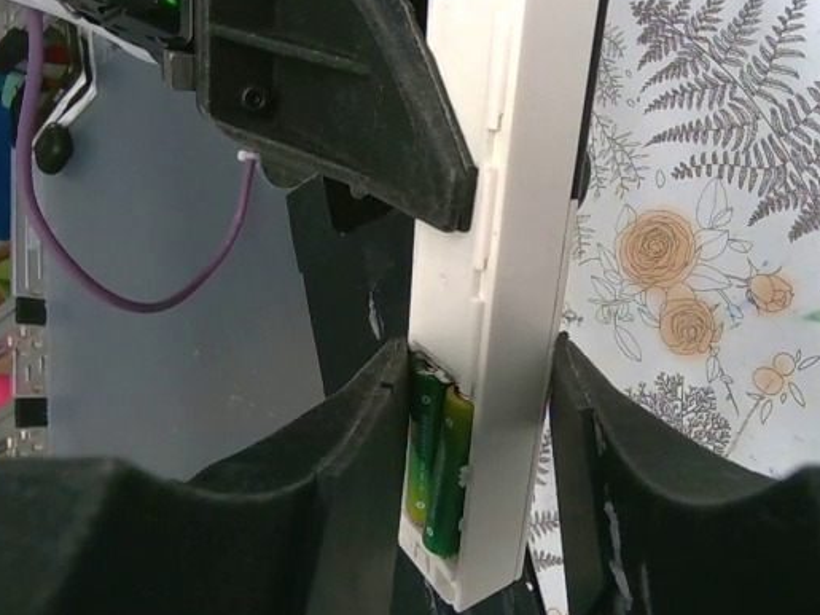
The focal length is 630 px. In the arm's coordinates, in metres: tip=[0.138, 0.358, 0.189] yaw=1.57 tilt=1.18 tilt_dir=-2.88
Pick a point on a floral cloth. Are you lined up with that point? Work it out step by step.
Floral cloth: pixel (784, 289)
Spot straight below the gripper: (483, 353)
Error right in the picture ≈ 0.048 m
Error up in the picture ≈ 0.041 m
Picture right, in the arm's axes = (cos(yaw), sin(yaw)) = (cos(1.57), sin(1.57)) = (0.001, 1.000)
Picture up, in the arm's axes = (-sin(yaw), cos(yaw)) = (-1.000, 0.001)
Move = error right · picture right + error up · picture up = 0.048 · (0.001, 1.000) + 0.041 · (-1.000, 0.001) = (-0.041, 0.048) m
New position = tip + move = (0.138, 0.358) + (-0.041, 0.048) = (0.097, 0.406) m
Length of the move = √((-0.041)² + 0.048²) = 0.063 m
Lined up (within 0.02 m)? 0.063 ≥ 0.02, so no
